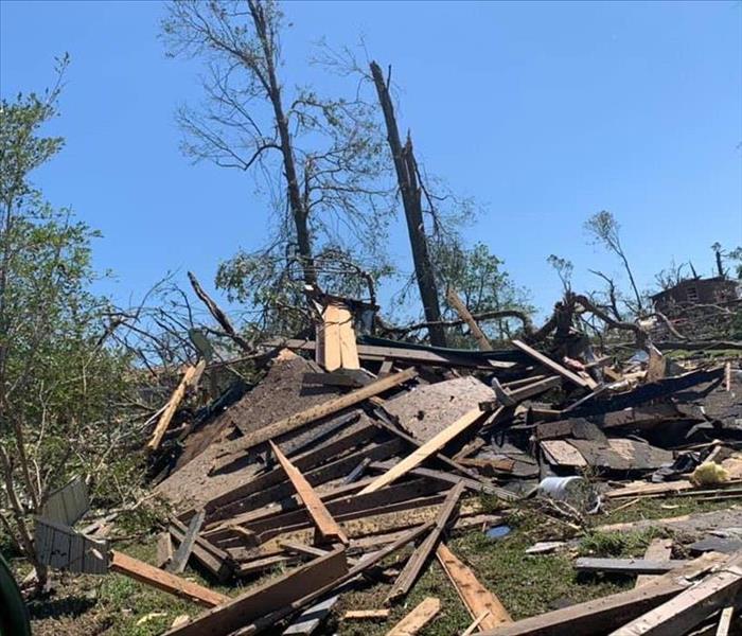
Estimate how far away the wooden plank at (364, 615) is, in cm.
412.1
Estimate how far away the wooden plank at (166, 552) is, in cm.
599.6
